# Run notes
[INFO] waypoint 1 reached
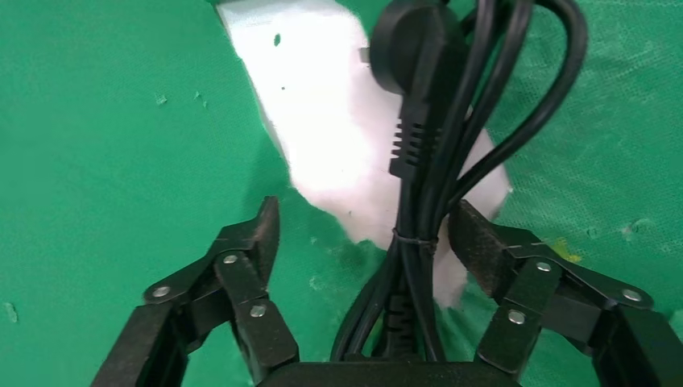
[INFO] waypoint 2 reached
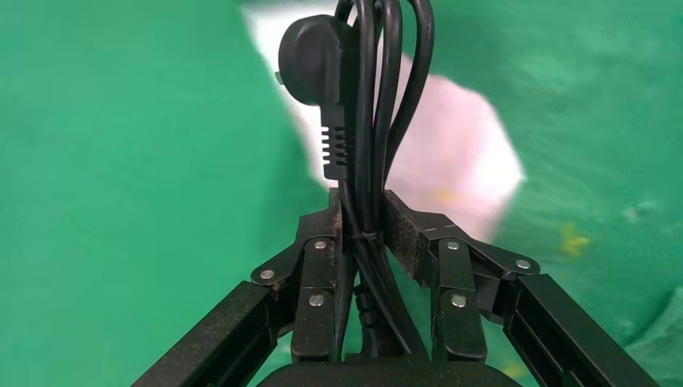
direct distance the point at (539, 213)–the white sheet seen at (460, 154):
4.9 cm
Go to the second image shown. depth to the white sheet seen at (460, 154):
18.0 cm
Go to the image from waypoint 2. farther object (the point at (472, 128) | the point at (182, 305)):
the point at (182, 305)
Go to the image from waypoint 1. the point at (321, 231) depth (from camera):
16.8 cm
